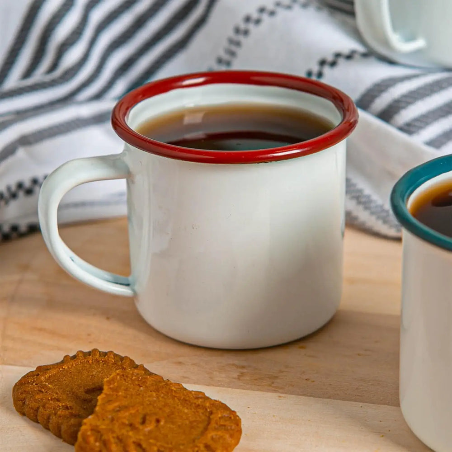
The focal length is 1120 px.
> Using depth, how far is the mug handle at (50, 223) from the black coffee at (235, 126), in centimeters?
6.9 cm
> What's nearer the camera in this picture, the spot at (375, 177) or the white enamel mug at (222, 215)?
The white enamel mug at (222, 215)
> the camera and the mug handle at (50, 223) less than 20 cm apart?
No
> The white enamel mug at (222, 215) from the biscuit at (67, 390), distance, in centimeters?
6.7 cm
> Can you tell how far the biscuit at (67, 390) is from the camera, in centimeters?
32.0 cm
> Measure the straight-line distance from the spot at (375, 177) to the spot at (220, 123). (in centimeters)
7.3 cm
